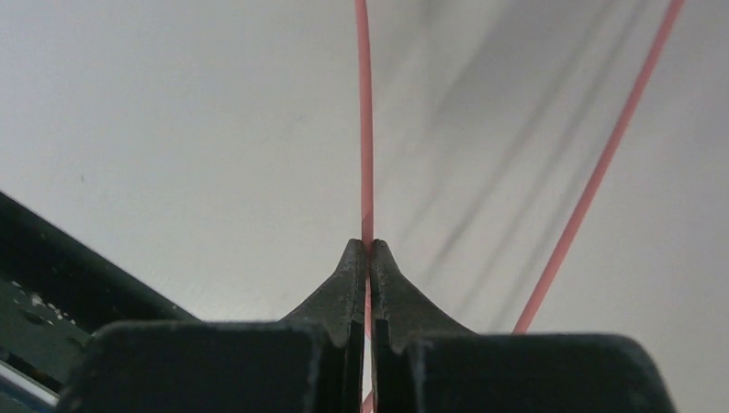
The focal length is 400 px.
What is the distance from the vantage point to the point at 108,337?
33mm

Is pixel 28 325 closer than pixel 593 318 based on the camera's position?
No

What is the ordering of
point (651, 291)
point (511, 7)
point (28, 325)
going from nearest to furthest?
point (511, 7) → point (651, 291) → point (28, 325)

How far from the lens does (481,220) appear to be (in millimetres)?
194

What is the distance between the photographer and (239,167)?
19.7 cm

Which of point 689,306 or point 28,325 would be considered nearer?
point 689,306

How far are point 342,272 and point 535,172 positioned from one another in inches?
4.89

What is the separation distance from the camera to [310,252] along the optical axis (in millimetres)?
204

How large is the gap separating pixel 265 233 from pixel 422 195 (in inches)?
3.22

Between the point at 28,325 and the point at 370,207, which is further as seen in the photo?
the point at 28,325

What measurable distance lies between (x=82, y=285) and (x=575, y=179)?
26.7 cm

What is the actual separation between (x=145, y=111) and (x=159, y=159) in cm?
2.4

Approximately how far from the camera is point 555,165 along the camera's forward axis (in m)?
0.19

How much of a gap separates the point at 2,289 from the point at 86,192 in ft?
0.25

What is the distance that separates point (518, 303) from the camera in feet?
0.66

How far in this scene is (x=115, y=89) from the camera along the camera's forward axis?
7.62 inches

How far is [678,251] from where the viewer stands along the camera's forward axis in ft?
0.62

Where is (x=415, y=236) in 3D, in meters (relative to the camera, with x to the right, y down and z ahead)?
(0.026, 0.015, 0.198)

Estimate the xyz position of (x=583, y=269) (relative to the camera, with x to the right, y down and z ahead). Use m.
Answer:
(0.110, 0.032, 0.196)

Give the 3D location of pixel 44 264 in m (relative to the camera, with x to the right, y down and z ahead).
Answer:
(-0.178, 0.032, 0.222)

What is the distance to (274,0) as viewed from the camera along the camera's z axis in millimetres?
180

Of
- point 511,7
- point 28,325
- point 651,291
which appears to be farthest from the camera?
point 28,325

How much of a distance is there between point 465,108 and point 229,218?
129 mm
